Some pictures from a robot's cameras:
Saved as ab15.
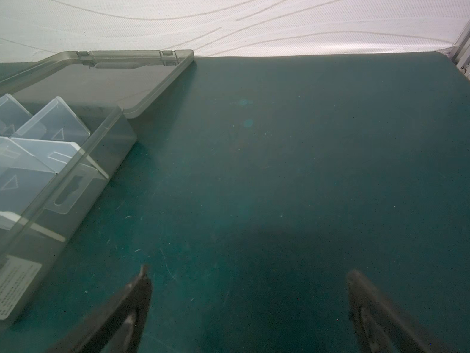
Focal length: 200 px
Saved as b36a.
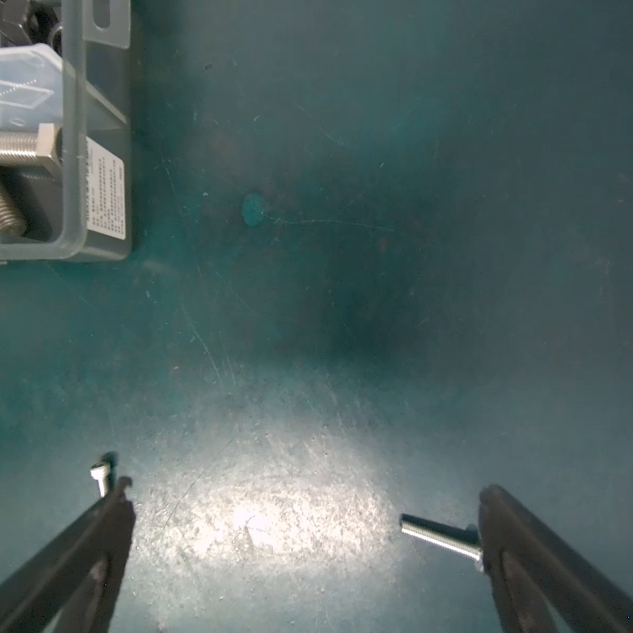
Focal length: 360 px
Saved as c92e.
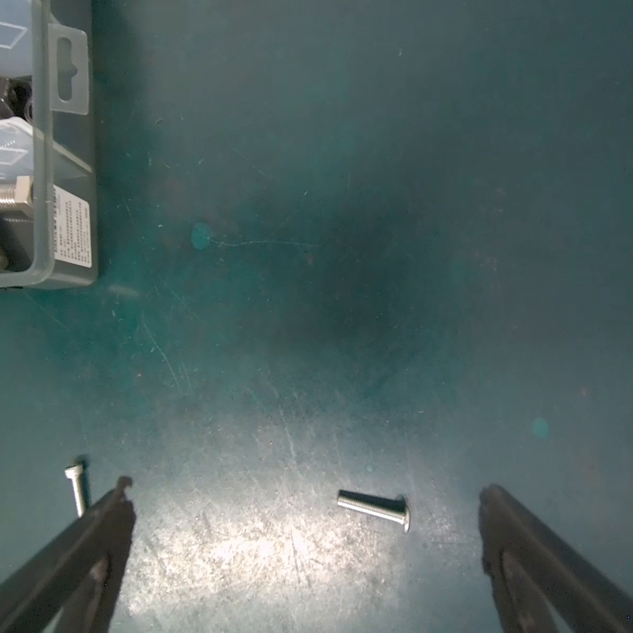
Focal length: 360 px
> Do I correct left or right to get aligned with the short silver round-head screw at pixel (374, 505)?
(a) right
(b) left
a
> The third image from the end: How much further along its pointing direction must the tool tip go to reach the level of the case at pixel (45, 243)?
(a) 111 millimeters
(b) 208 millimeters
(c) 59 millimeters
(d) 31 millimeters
c
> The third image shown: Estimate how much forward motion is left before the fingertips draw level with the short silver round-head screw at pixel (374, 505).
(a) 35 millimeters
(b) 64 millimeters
b
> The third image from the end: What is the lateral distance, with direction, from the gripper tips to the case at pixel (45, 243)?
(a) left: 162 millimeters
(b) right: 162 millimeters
a
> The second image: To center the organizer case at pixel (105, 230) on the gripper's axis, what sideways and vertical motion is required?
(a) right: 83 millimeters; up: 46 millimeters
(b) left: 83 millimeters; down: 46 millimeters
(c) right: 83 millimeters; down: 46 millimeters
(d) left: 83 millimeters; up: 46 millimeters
d
